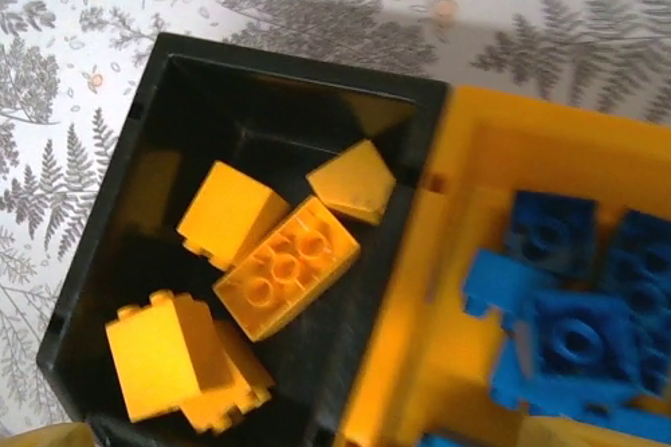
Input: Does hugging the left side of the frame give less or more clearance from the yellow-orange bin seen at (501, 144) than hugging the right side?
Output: More
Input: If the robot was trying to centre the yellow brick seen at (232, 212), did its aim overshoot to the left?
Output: No
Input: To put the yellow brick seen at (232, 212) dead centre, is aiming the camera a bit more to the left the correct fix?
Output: Yes
